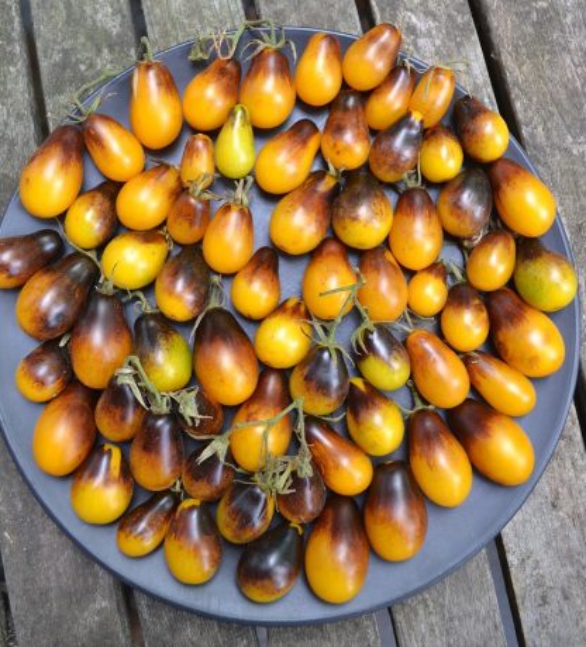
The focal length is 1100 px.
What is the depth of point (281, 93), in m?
0.526
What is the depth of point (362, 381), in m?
0.511
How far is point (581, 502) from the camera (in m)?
0.588
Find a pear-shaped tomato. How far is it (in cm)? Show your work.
Pixel: (337, 552)
Edges: (334, 602), (341, 497)
Size in pixels = √((341 − 334)² + (602 − 497)²) = 105 px
Physical size ≈ 4.8 cm
Depth = focal length × physical size ÷ size in pixels = 1100 × 4.8 ÷ 105 = 50.3 cm
